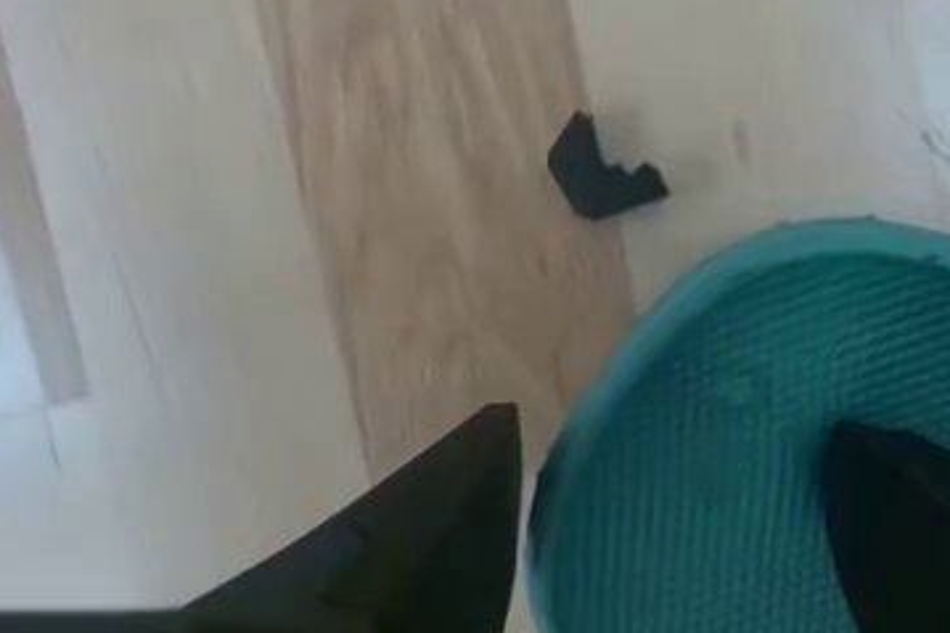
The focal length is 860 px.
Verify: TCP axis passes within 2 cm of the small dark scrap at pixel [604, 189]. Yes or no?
No.
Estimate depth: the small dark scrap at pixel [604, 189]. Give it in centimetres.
10.1 cm.
